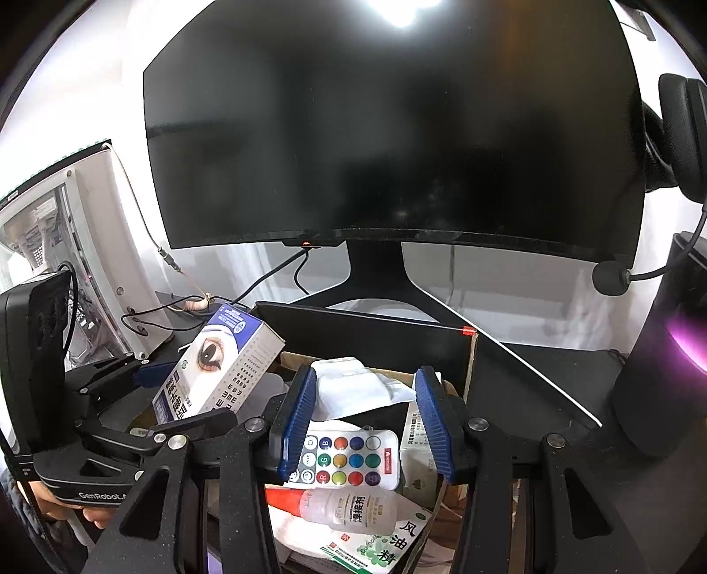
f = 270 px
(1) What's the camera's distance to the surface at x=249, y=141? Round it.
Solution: In this image, the depth of the surface at x=249, y=141 is roughly 23 centimetres.
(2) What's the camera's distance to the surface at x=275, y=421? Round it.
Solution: In this image, the depth of the surface at x=275, y=421 is roughly 8 centimetres.
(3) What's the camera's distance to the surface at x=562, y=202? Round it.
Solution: In this image, the depth of the surface at x=562, y=202 is roughly 16 centimetres.
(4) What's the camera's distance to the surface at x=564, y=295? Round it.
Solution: In this image, the depth of the surface at x=564, y=295 is roughly 41 centimetres.
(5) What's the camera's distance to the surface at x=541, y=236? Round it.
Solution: In this image, the depth of the surface at x=541, y=236 is roughly 18 centimetres.
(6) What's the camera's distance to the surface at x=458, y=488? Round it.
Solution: In this image, the depth of the surface at x=458, y=488 is roughly 19 centimetres.
